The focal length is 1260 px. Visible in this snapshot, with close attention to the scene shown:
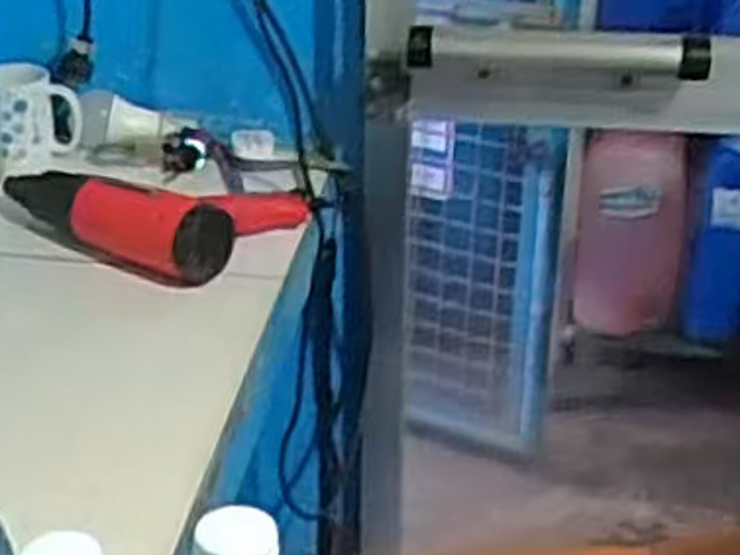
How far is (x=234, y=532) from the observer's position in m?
0.47

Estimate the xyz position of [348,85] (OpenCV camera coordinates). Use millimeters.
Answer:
(-25, -222, 1444)

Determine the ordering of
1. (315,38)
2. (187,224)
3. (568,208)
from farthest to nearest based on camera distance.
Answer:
(568,208)
(315,38)
(187,224)

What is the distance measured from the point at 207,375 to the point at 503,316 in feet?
3.82

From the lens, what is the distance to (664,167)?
7.533 ft

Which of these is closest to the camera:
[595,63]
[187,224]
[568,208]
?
[187,224]

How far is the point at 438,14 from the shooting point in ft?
6.68

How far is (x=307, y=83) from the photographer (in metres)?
1.43

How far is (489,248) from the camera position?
2.22 m

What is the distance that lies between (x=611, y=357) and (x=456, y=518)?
437mm

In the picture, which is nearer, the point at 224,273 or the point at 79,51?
the point at 224,273

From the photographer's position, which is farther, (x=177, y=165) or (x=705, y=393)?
(x=705, y=393)

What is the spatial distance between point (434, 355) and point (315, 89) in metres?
0.97

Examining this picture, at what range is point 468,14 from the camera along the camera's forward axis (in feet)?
6.67

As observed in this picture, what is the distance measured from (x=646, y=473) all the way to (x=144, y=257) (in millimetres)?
1481

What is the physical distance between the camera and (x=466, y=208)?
2.19 m

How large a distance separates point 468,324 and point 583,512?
399 mm

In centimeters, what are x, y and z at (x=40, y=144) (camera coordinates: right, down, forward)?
(-36.2, -14.6, 135.9)

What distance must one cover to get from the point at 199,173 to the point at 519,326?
3.467 ft

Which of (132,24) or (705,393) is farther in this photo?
(705,393)

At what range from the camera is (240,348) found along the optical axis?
1187mm

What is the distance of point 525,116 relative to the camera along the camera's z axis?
1339 mm

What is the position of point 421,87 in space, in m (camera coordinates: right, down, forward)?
(0.052, -0.194, 1.279)
